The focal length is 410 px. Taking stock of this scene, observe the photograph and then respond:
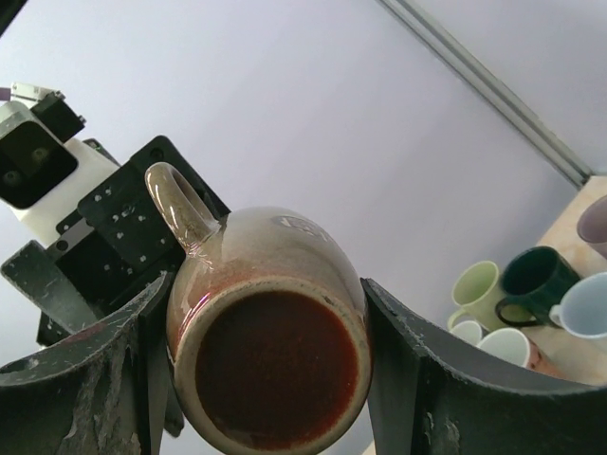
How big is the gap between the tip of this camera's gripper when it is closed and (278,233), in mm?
40

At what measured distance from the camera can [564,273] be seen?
0.554 m

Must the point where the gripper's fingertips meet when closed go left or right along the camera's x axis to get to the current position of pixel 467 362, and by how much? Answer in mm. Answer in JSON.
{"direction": "right", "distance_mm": 42}

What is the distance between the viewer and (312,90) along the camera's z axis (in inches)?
28.00

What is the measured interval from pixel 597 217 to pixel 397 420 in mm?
597

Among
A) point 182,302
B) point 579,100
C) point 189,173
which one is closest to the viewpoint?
point 182,302

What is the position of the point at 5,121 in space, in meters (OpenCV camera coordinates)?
(-0.147, -0.052, 0.192)

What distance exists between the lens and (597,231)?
0.562 metres

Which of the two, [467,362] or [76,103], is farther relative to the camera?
[76,103]

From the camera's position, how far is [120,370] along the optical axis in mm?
83

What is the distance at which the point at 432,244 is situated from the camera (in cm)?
77.7

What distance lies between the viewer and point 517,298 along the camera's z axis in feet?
1.895

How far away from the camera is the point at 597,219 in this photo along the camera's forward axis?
22.21 inches

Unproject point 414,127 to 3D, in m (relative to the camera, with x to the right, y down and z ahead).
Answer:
(0.198, -0.179, 0.745)

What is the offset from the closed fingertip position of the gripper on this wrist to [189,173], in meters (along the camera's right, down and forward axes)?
(-0.048, -0.049, 0.063)

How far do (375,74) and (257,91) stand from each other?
0.682ft

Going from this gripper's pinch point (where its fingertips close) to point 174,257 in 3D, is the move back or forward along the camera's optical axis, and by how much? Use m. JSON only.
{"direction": "forward", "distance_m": 0.076}

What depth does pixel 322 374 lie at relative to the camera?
95mm

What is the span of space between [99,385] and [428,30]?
0.777 m

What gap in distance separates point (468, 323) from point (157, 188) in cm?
58.7

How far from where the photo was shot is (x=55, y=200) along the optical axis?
0.722 feet

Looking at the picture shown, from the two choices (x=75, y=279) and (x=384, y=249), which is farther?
(x=384, y=249)

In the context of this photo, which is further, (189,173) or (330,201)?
(330,201)

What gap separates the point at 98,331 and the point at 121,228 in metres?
0.135

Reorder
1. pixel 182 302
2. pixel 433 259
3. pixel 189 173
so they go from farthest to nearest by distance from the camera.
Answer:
pixel 433 259 > pixel 189 173 > pixel 182 302

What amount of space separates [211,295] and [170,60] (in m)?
0.682

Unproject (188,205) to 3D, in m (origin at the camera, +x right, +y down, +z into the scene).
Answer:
(-0.035, -0.007, 0.124)
